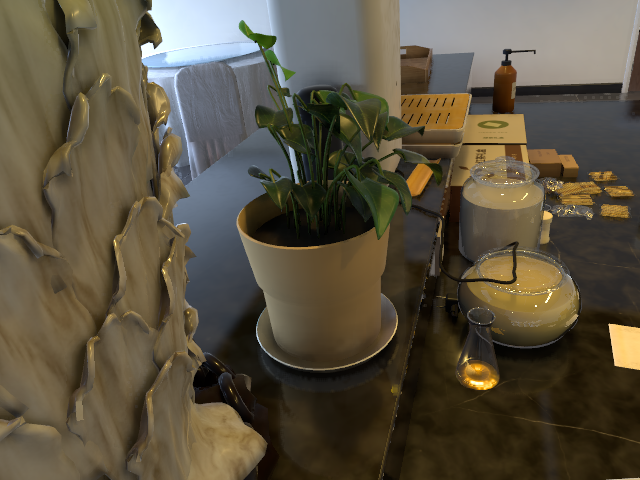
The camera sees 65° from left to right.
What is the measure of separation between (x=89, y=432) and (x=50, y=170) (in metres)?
0.137

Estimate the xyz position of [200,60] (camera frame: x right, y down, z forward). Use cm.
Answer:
(-106.5, -159.9, 447.0)

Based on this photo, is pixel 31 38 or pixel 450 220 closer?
pixel 31 38

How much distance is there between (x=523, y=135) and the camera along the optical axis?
1402 mm

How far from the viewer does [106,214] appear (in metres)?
0.271

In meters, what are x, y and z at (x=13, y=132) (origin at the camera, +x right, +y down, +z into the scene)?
(-0.134, -0.047, 0.220)

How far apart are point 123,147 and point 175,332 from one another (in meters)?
0.128

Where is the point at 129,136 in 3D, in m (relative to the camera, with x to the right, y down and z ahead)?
(-0.108, -0.059, 0.285)

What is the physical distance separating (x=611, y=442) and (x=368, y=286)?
0.391 meters

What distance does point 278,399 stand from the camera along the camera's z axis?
0.552 metres

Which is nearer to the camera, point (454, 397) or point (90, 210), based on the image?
point (90, 210)

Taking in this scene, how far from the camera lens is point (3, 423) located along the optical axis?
22.0 cm

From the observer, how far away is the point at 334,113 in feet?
1.632

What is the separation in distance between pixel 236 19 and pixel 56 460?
6.251m

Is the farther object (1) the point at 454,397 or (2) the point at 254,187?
(2) the point at 254,187

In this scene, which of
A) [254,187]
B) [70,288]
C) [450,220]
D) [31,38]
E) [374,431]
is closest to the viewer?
[31,38]

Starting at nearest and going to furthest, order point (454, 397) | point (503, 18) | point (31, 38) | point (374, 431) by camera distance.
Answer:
point (31, 38) → point (374, 431) → point (454, 397) → point (503, 18)

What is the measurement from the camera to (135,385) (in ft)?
0.958

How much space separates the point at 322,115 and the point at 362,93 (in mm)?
91

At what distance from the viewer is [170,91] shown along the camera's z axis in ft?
13.517

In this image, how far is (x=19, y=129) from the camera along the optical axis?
0.223 metres

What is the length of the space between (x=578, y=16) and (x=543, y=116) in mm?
3843

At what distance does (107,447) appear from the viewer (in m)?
0.275
